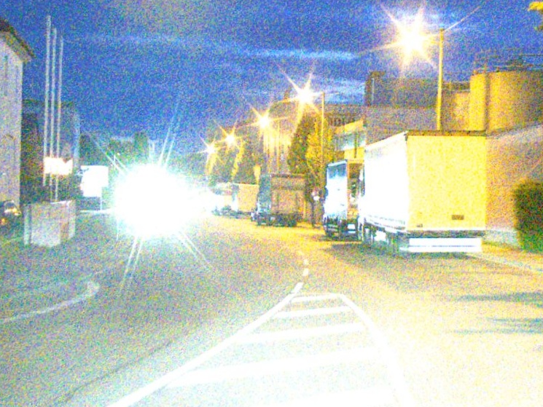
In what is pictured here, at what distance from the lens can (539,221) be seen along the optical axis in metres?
39.4

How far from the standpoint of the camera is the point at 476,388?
10398 millimetres

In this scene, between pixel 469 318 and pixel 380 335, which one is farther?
pixel 469 318

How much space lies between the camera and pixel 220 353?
12.9 metres

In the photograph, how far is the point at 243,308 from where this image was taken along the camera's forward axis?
1879 centimetres

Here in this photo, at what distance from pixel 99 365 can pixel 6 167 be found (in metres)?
36.6

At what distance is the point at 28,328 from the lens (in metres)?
16.0

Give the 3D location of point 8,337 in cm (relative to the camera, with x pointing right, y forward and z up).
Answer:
(-322, 1494, -158)

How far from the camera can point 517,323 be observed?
16.4 meters

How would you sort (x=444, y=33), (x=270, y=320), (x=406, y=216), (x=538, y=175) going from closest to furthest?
(x=270, y=320) < (x=406, y=216) < (x=538, y=175) < (x=444, y=33)

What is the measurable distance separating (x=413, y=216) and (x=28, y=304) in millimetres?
19161

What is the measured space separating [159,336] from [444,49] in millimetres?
45013

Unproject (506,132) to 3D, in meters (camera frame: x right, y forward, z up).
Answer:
(9.44, 46.67, 2.72)

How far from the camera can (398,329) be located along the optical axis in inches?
611

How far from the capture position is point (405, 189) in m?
37.5

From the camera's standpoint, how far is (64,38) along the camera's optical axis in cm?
4528

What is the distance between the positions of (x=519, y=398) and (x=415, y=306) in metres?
9.39

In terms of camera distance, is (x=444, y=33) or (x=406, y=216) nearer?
(x=406, y=216)

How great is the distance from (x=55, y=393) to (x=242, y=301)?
10.2m

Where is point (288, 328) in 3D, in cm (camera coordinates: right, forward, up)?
(22, 1566, -158)

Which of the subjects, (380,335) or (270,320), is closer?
(380,335)

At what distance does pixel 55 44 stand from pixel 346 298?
24.5m

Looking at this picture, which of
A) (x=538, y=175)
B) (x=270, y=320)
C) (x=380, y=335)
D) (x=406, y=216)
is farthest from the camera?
(x=538, y=175)
